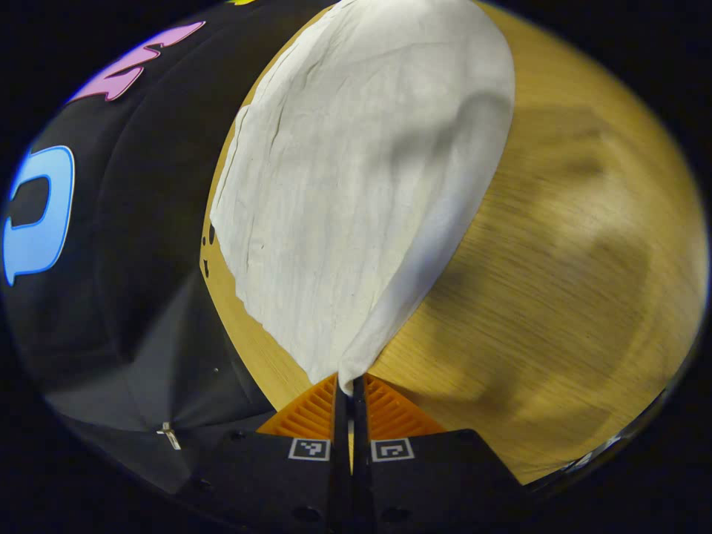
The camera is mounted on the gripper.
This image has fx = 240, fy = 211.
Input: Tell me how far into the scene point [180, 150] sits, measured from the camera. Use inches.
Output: about 16.1 in
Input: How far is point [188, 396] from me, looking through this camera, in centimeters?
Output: about 49.0 cm
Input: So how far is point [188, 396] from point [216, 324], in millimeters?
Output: about 297 mm
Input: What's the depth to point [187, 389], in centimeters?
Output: about 49.7 cm
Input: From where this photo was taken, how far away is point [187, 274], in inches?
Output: about 23.9 in
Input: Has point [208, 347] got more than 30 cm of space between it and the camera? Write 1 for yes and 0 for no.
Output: 1
